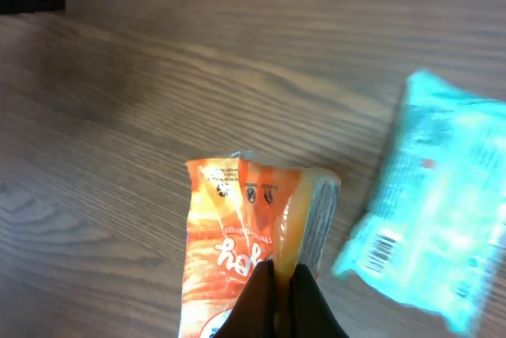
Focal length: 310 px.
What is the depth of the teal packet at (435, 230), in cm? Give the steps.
True span ≈ 12.5 cm
Endpoints: (406, 304), (489, 98)
Span in pixels = √((489 - 406)² + (304 - 98)²) = 222 px
Depth = focal length × true span / span in pixels = 310 × 12.5 / 222 = 17.5 cm
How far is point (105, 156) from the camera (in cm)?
25.3
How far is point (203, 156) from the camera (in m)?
0.229
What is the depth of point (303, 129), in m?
0.209
